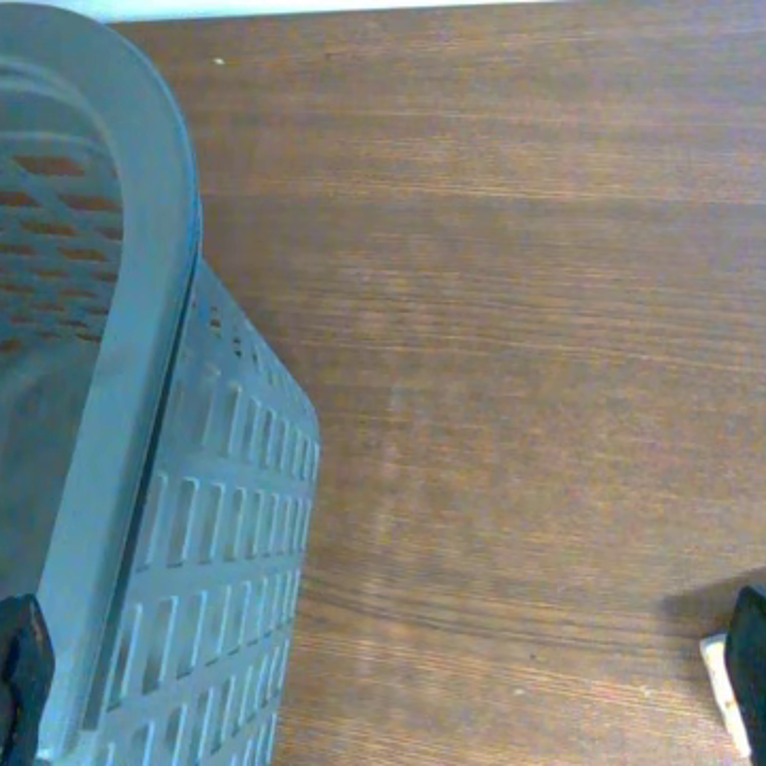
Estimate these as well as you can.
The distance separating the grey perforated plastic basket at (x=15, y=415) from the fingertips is 0.434 meters.
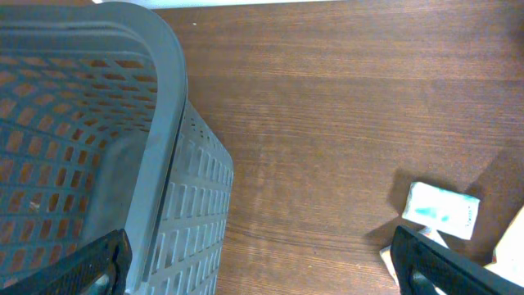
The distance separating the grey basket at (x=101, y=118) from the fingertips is 0.386 meters.
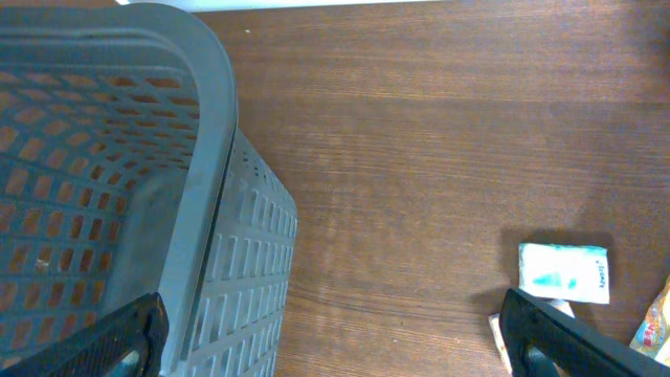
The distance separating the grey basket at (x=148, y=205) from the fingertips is 0.421 meters.
